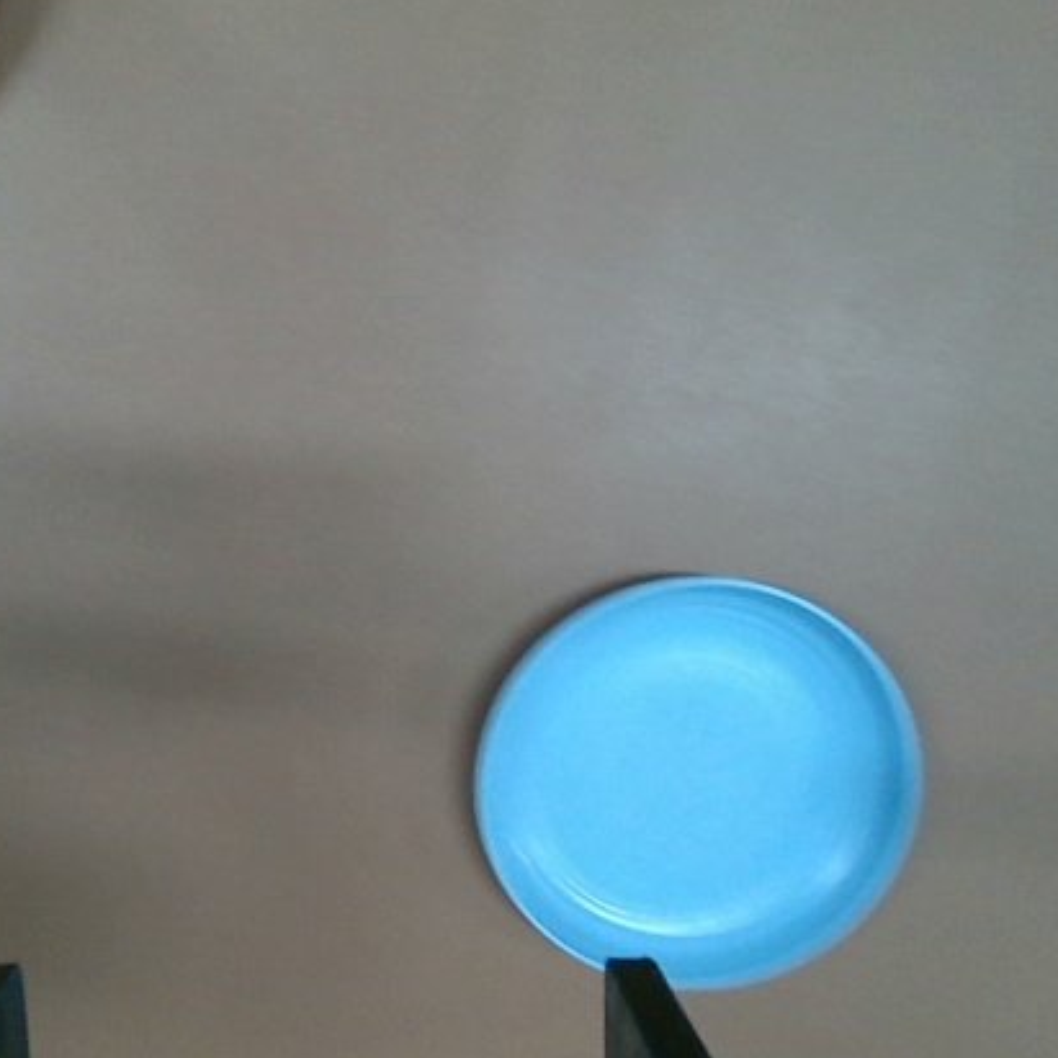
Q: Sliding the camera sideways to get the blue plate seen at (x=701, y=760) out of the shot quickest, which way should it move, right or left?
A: Left.
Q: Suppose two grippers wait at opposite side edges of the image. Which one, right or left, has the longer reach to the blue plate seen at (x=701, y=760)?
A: Left.
